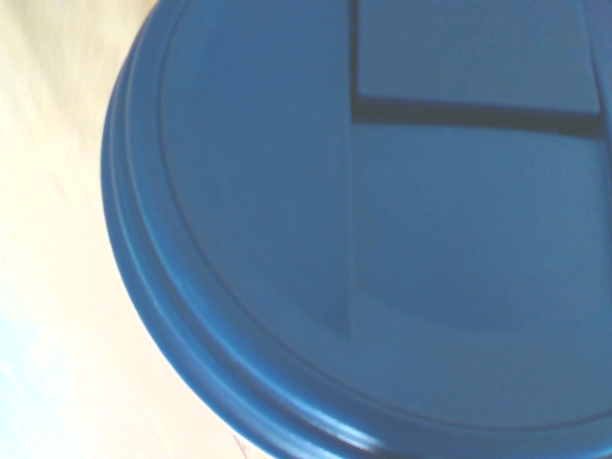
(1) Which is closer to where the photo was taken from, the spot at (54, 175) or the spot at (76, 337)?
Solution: the spot at (54, 175)
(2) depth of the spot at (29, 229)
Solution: roughly 0.367 m
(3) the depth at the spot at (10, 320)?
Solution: roughly 0.396 m
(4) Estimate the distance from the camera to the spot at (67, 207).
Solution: roughly 0.367 m
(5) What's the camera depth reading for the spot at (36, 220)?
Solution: roughly 0.366 m
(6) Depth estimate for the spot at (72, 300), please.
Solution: roughly 0.406 m
